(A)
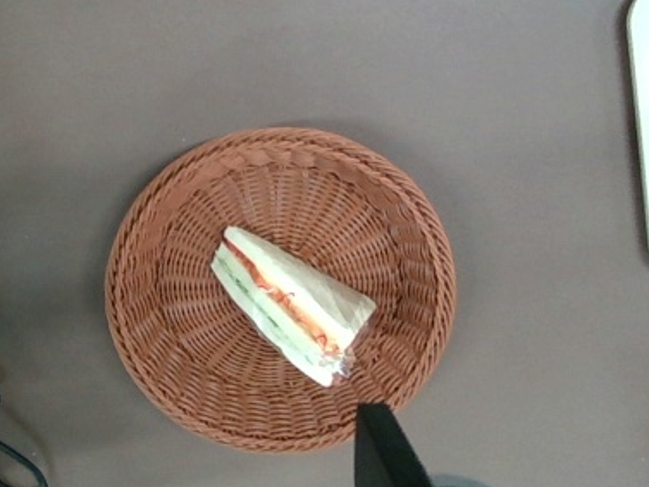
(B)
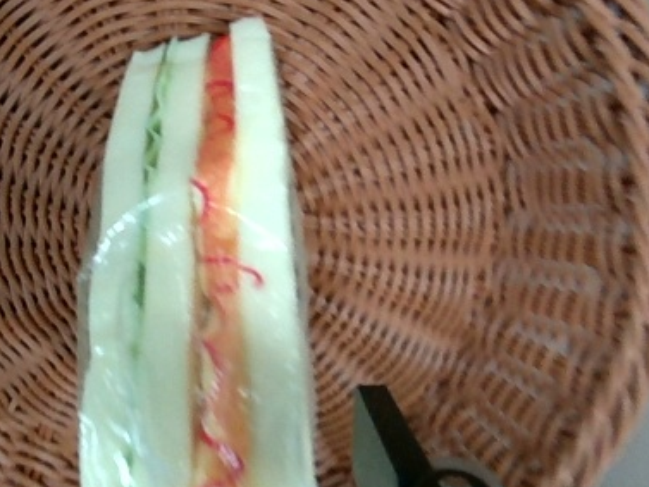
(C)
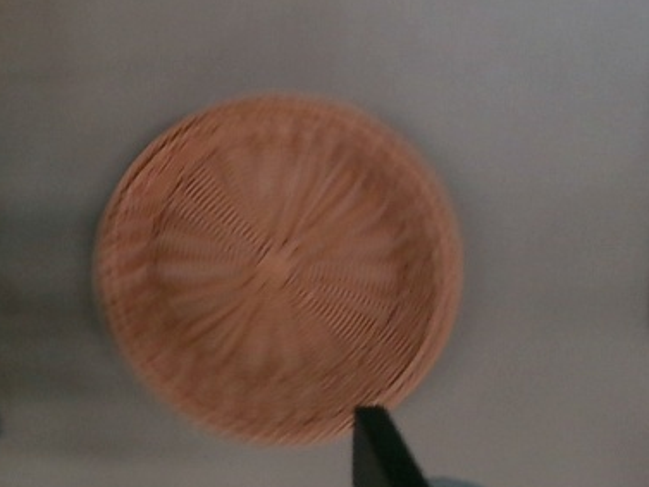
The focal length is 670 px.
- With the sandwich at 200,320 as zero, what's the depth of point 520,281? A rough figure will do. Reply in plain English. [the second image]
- Point 520,281 is more remote from the camera than the sandwich at 200,320 by 7 centimeters.
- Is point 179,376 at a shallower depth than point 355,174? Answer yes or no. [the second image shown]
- yes
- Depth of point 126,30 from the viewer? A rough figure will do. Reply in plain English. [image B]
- The range from the camera to point 126,30 is 22 centimeters.
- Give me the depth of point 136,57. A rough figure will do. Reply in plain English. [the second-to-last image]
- The image puts point 136,57 at a depth of 21 centimeters.
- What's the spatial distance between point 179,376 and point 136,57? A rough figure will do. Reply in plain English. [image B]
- Point 179,376 and point 136,57 are 10 centimeters apart.
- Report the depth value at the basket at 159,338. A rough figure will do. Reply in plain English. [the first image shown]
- Seen from the camera, the basket at 159,338 lies at a depth of 59 centimeters.
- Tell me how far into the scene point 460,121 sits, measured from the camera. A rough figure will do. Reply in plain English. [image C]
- Measured from the camera, point 460,121 is 57 centimeters away.
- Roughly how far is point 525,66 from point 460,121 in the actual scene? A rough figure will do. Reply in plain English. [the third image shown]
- Point 525,66 and point 460,121 are 7 centimeters apart.
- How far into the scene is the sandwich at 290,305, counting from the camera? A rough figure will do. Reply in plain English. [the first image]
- The camera's distance to the sandwich at 290,305 comes out to 53 centimeters.
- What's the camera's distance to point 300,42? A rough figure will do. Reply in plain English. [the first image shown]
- The depth of point 300,42 is 55 centimeters.
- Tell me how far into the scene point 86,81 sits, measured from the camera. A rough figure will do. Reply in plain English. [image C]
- The camera sees point 86,81 at a depth of 56 centimeters.
